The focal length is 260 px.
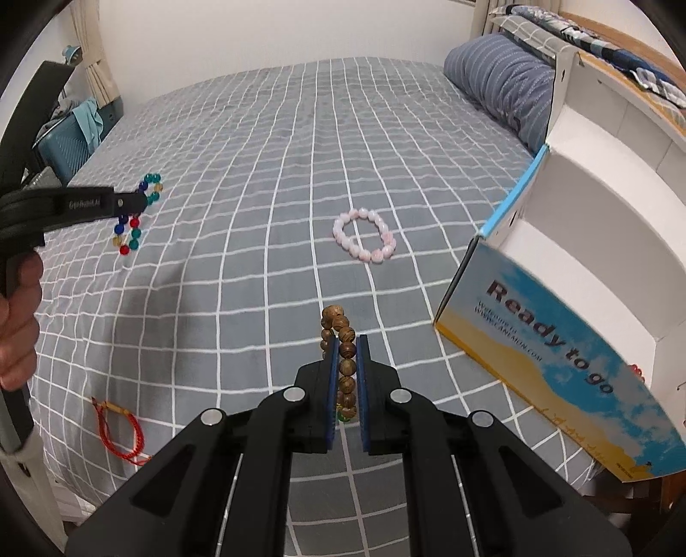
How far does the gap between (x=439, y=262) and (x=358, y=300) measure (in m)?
0.098

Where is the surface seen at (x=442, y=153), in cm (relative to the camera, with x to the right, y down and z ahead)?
(17.2, -23.5, 43.1)

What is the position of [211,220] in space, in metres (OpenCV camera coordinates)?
(-0.183, -0.078, 0.308)

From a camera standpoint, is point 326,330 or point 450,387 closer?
point 326,330

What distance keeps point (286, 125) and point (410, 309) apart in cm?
50.9

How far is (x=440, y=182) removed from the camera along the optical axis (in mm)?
359

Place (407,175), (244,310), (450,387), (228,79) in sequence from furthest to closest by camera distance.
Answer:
(228,79) → (407,175) → (244,310) → (450,387)

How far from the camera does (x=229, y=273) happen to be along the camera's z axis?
25.4cm

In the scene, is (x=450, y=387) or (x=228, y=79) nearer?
(x=450, y=387)

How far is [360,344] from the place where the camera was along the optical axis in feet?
0.366

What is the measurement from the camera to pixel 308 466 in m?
0.151

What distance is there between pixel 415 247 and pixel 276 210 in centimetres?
17.4

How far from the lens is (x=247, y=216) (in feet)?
1.012

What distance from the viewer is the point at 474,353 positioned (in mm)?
204

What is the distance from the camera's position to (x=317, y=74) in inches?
28.43

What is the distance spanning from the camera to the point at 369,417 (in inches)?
2.67

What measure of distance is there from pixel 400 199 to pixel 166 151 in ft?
1.964

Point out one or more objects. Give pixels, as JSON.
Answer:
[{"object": "wooden-bead bracelet", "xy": [343, 343]}]
